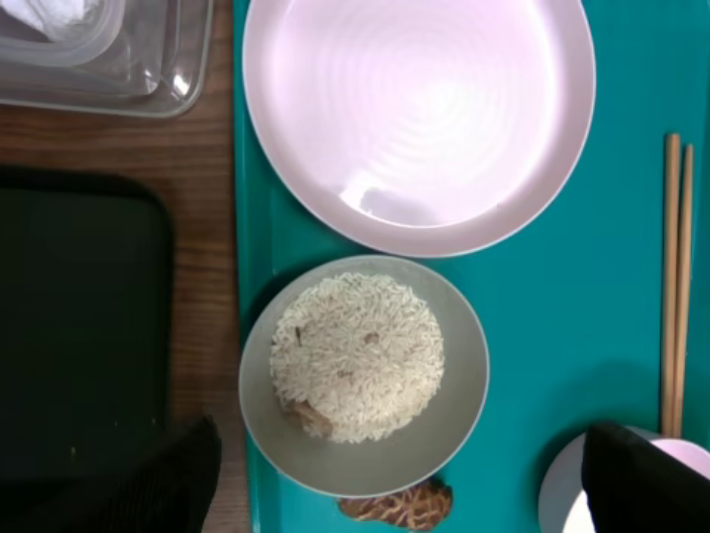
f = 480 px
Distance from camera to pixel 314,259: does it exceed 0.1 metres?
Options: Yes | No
Yes
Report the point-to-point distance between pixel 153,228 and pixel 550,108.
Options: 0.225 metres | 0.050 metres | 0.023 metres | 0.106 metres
0.225 metres
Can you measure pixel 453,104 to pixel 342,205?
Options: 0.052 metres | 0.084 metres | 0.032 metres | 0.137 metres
0.084 metres
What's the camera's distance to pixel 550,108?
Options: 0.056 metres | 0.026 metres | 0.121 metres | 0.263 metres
0.263 metres
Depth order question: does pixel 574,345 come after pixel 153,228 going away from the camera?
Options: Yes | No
Yes
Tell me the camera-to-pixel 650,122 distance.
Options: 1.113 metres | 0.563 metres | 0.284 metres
0.284 metres
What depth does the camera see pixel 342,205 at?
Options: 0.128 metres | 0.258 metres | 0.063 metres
0.258 metres
